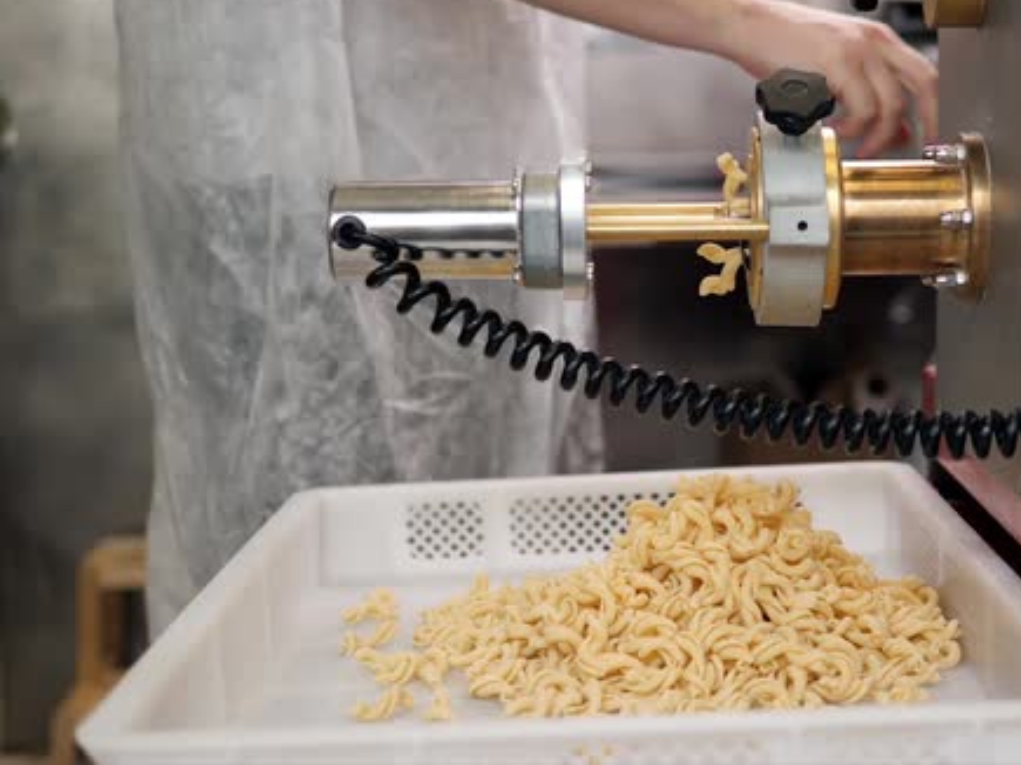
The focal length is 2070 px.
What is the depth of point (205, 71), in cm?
193.7
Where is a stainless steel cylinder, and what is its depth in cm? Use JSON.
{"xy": [433, 226], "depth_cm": 141.0}
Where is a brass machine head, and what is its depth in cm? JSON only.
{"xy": [766, 221], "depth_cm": 141.2}
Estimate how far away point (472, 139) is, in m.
2.089
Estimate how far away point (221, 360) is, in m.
1.980
